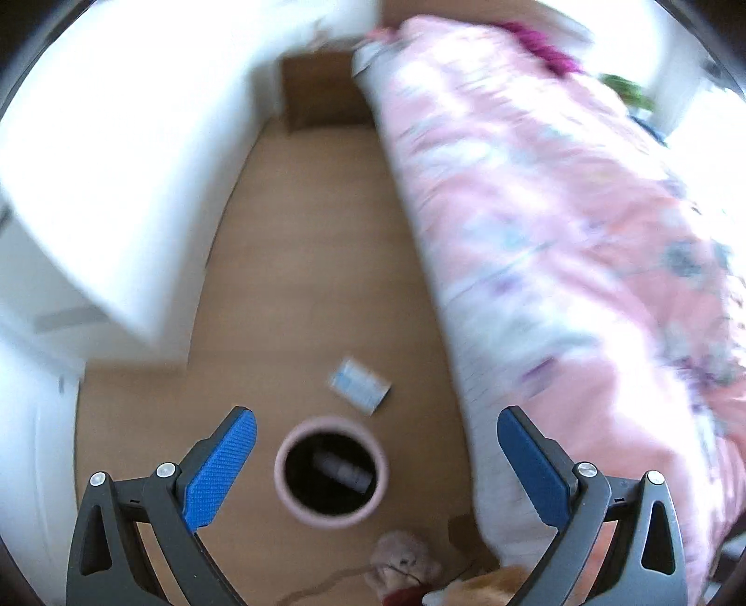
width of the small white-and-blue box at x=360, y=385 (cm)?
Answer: around 9.4 centimeters
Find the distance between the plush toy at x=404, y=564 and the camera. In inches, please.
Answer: around 17.6 inches
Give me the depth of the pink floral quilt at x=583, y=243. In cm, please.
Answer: around 26.5 centimeters
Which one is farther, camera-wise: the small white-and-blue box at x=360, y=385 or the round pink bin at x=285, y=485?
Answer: the small white-and-blue box
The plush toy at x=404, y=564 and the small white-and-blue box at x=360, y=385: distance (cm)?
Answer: around 43.9 centimeters
